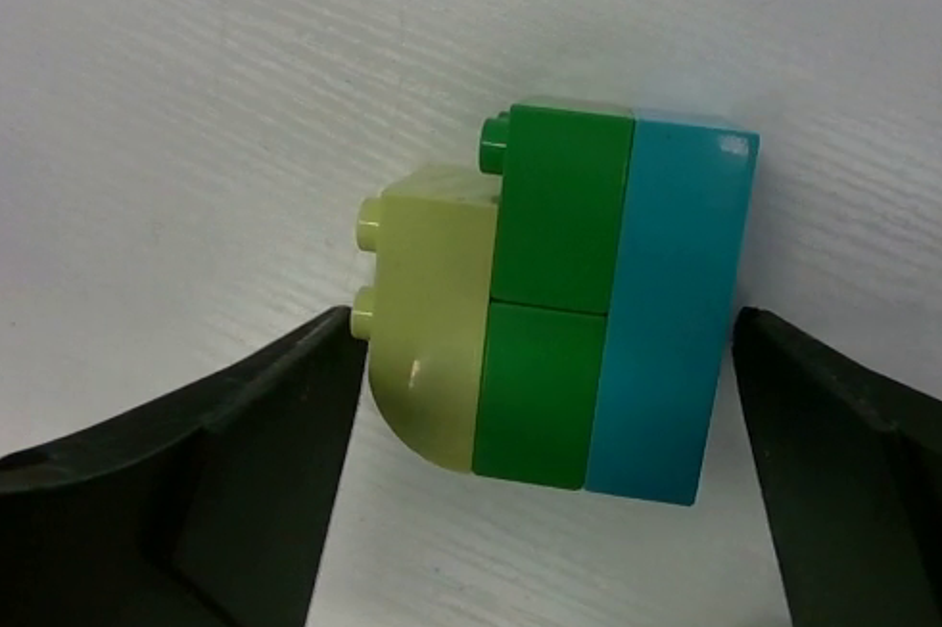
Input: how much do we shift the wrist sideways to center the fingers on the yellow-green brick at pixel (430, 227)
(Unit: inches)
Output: 0.7 inches left
